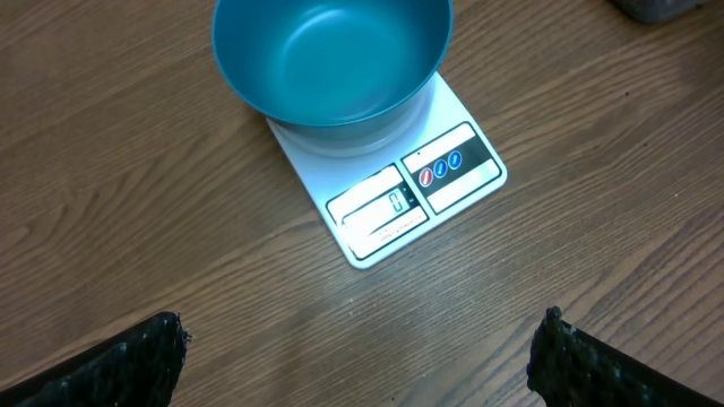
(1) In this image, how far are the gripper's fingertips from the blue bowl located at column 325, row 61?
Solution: approx 10.7 inches
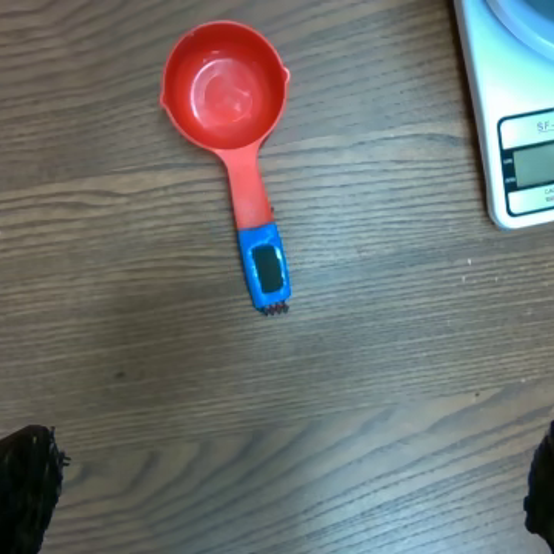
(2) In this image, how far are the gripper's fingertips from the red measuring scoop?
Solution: approx 9.2 inches
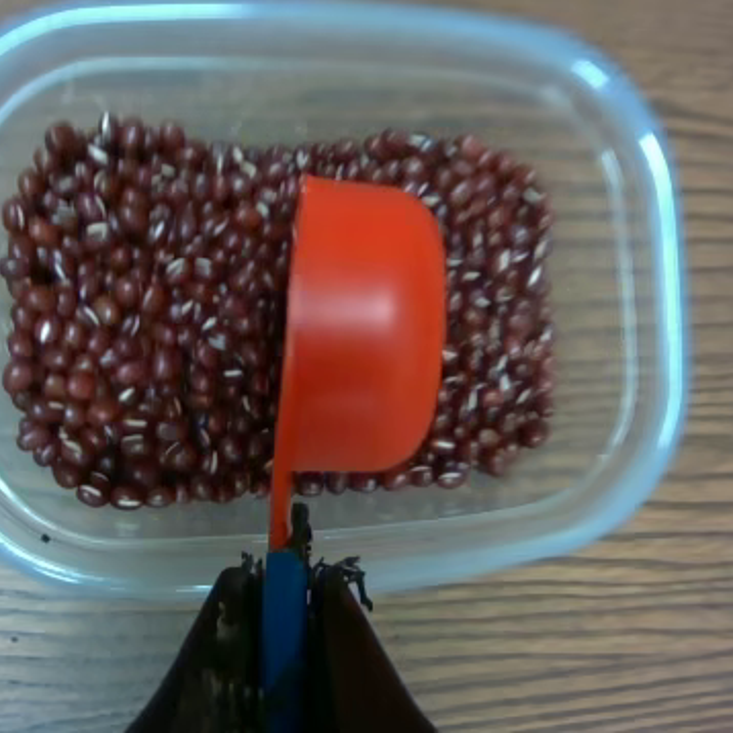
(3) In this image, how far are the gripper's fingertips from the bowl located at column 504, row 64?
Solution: approx 7.5 inches
